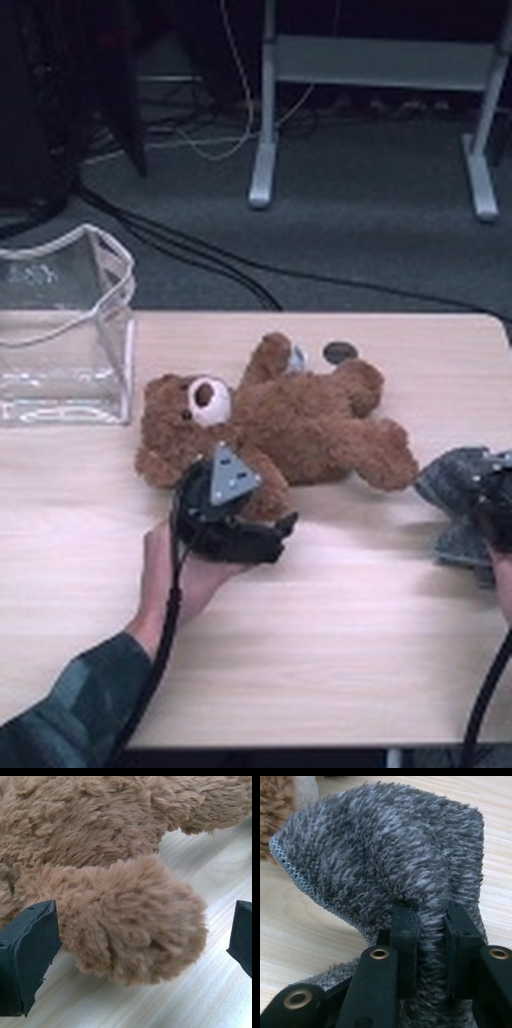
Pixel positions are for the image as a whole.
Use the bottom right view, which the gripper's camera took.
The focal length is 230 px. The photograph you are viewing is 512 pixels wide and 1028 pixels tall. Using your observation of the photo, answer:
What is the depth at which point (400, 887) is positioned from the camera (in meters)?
0.085

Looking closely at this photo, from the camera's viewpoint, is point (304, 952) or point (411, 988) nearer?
point (411, 988)

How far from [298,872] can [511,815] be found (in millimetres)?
233

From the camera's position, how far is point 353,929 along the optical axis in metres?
0.175

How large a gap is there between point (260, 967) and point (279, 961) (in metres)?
0.012

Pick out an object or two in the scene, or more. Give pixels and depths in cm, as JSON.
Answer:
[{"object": "cloth", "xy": [393, 842], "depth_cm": 8.3}]

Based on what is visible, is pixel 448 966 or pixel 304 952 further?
pixel 304 952

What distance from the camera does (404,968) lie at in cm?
7.5

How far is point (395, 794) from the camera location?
0.087 metres

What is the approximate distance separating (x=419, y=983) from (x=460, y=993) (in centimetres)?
1.5

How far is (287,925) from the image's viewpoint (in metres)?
0.175

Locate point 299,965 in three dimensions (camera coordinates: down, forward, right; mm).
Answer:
(43, 163, -58)

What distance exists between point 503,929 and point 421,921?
12.6cm

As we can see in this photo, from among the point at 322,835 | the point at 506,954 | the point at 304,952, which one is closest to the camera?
the point at 506,954

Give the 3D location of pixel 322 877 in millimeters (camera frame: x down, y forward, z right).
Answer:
(-9, 93, -24)

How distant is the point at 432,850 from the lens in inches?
3.27

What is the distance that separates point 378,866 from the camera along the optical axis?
8.7 cm

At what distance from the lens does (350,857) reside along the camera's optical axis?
0.090 m
